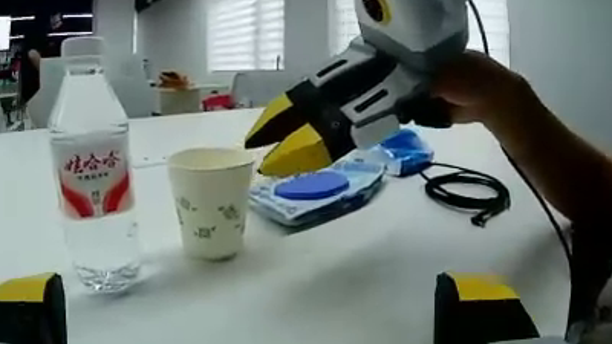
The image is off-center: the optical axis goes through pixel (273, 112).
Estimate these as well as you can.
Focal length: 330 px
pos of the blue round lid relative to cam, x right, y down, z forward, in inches (3.0, 2.7, 15.3)
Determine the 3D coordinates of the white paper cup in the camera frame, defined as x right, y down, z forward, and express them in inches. (-1.4, 1.4, 9.0)
